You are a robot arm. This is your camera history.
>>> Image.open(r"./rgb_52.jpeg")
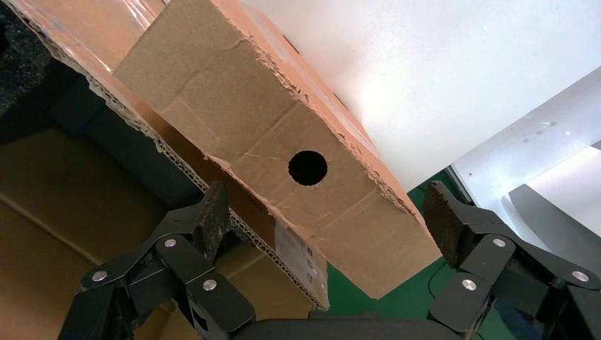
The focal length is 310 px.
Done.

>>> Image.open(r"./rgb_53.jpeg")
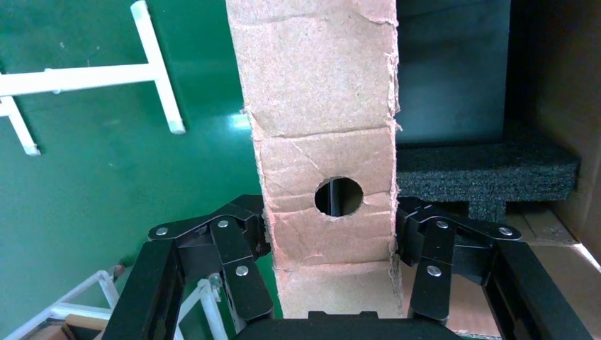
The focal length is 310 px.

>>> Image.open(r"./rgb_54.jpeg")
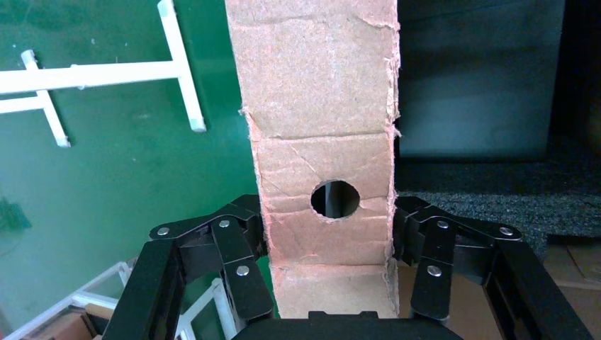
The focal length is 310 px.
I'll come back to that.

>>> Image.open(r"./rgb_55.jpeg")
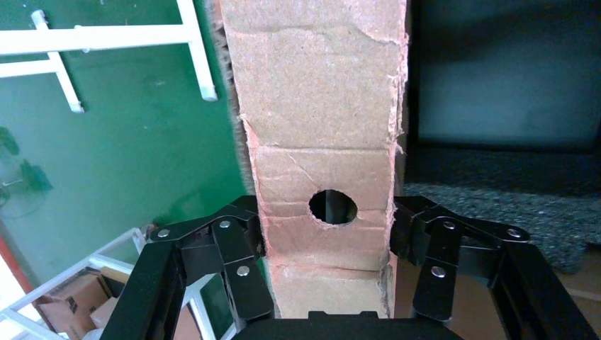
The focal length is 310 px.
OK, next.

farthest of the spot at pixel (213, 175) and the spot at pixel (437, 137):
the spot at pixel (213, 175)
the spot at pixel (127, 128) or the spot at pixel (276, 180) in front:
the spot at pixel (276, 180)
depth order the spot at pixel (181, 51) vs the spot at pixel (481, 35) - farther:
the spot at pixel (181, 51)
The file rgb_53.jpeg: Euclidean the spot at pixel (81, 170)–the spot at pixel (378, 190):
178.9 centimetres
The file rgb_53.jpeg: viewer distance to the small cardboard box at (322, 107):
10.9 centimetres
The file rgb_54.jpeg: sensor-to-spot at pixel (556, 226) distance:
29.5 centimetres
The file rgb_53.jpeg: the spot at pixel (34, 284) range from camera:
210.6 centimetres
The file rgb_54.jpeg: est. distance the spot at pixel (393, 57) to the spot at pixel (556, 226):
30.3 centimetres
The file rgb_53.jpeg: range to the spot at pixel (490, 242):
11.2 centimetres
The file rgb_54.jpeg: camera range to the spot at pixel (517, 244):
10.9 centimetres
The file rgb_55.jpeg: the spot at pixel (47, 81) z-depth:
160.1 centimetres
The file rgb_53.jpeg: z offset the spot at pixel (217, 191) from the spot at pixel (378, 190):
120.7 centimetres
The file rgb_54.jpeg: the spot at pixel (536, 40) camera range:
32.3 centimetres
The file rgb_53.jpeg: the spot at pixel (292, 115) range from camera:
11.0 centimetres
